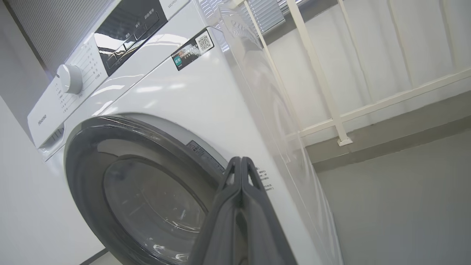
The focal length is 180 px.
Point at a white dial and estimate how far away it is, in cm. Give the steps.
Location: (69, 73)
Edge pixels: (69, 65), (69, 93)
Size in the image = 93 - 65 = 28 px
Actual size ≈ 4.9 cm
Depth = focal length · actual size / size in the image = 180 · 4.9 / 28 = 31.5 cm
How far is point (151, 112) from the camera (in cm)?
28.2
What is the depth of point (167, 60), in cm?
24.8
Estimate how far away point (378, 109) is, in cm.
84.3
